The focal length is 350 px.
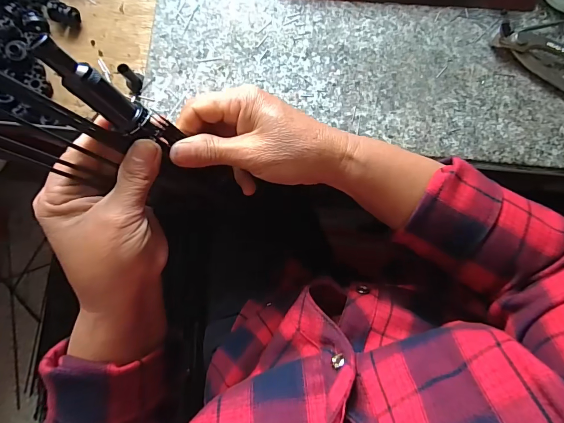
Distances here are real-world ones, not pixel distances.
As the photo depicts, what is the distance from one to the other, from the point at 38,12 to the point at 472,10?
43.4cm

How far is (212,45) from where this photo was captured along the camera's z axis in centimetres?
32.3

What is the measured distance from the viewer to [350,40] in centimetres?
31.8

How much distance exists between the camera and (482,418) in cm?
18.2

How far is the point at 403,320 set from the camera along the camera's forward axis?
0.297m

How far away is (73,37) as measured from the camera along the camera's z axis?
359 millimetres

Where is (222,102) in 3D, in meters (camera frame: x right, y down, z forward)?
(-0.040, -0.076, 0.236)

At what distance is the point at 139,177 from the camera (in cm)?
23.2

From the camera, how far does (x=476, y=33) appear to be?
31.3 cm

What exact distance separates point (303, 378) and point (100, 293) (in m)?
0.144

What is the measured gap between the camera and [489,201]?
0.246 meters

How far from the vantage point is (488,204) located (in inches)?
9.64

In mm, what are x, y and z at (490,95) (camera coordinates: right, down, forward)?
(207, -116, 310)

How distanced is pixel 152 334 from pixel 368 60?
298 mm

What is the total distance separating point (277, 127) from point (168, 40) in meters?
0.176

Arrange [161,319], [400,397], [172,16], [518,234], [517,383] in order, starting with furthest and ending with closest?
1. [172,16]
2. [161,319]
3. [518,234]
4. [400,397]
5. [517,383]

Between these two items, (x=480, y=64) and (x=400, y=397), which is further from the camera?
(x=480, y=64)

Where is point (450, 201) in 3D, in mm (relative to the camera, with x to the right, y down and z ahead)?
(125, -9, 243)

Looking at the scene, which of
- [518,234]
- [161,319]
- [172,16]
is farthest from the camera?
[172,16]

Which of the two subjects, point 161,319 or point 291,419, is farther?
point 161,319

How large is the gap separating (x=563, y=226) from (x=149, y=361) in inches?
12.66

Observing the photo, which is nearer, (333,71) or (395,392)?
(395,392)

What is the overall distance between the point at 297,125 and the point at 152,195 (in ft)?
1.095
